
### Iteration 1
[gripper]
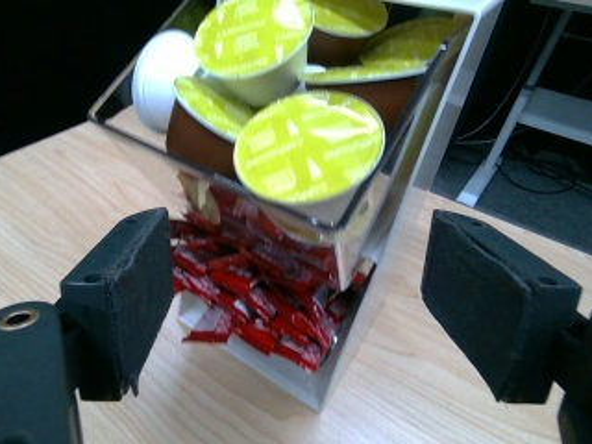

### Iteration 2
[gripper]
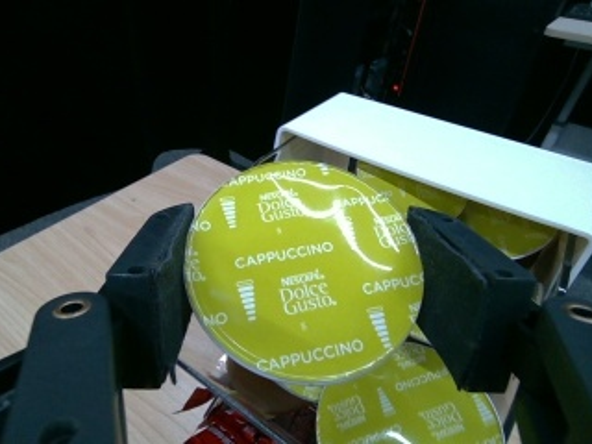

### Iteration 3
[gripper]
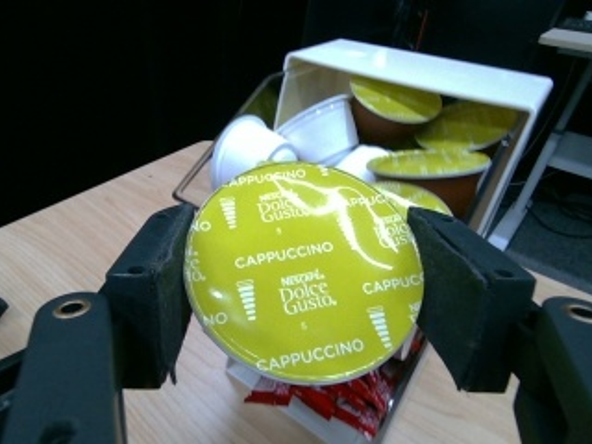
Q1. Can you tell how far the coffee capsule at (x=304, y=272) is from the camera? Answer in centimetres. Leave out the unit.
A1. 9.1

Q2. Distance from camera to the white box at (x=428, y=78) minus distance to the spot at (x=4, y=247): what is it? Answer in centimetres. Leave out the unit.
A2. -21.3

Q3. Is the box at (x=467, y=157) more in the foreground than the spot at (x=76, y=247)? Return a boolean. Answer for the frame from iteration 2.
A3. True

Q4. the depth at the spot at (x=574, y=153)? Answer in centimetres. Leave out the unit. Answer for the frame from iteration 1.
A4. 200.5

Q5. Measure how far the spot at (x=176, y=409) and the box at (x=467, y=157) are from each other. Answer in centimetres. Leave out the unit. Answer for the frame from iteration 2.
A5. 29.2

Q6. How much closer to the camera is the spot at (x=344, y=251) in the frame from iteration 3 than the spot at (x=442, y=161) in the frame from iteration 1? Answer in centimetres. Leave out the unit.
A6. 168.8

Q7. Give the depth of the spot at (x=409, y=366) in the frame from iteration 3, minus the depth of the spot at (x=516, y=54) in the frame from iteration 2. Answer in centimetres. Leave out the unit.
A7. -106.2

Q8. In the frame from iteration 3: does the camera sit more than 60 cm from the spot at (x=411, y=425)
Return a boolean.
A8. False

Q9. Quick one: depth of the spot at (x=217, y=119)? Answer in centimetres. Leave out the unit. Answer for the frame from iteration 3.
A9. 142.6

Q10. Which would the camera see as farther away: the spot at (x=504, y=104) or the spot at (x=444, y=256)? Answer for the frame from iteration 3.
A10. spot at (x=504, y=104)

